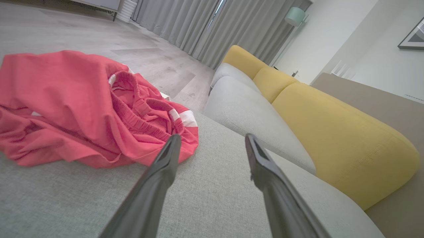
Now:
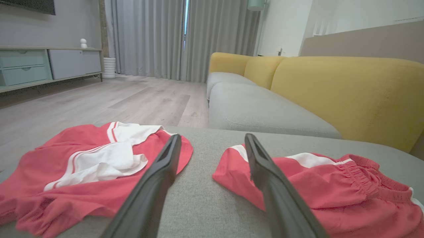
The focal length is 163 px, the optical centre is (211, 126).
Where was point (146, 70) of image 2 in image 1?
[162, 30]
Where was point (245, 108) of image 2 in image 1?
[246, 112]
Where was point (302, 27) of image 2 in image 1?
[325, 61]
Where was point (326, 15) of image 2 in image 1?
[351, 60]
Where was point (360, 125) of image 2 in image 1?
[336, 171]
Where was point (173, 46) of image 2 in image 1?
[199, 19]
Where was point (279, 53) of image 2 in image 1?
[293, 74]
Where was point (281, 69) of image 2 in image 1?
[290, 91]
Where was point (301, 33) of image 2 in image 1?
[321, 66]
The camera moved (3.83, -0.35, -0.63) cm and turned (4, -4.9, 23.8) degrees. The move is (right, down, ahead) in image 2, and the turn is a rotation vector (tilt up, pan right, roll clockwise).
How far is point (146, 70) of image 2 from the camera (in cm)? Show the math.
In image 1: (162, 30)
Lens distortion: small
Without the rotation = (162, 30) rotated by (-4, 4.9, -23.8) degrees = (148, 70)
Parallax in x = 148 - 146 = 2 px, too small to triangulate
Estimated depth ≈ 353.0 cm
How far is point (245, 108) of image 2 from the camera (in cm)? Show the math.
In image 1: (246, 112)
Lens distortion: small
Without the rotation = (246, 112) rotated by (-4, 4.9, -23.8) degrees = (254, 107)
Parallax in x = 254 - 245 = 9 px, too small to triangulate
Estimated depth ≈ 78.3 cm
